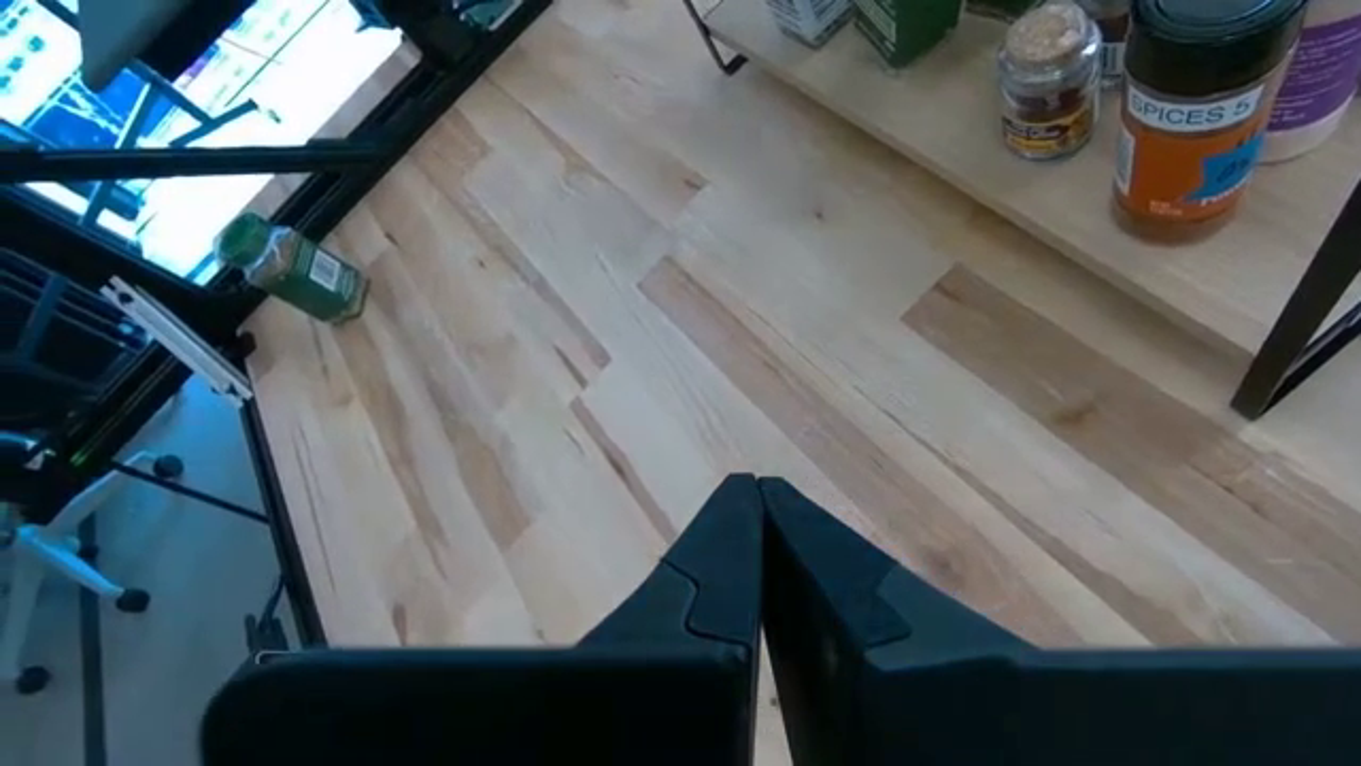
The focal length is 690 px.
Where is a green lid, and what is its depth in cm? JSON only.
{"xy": [243, 241], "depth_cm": 52.5}
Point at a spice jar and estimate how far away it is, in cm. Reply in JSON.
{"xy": [1051, 45], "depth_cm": 27.5}
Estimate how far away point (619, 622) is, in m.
0.062
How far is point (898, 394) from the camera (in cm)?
35.4
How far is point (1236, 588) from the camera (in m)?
0.262
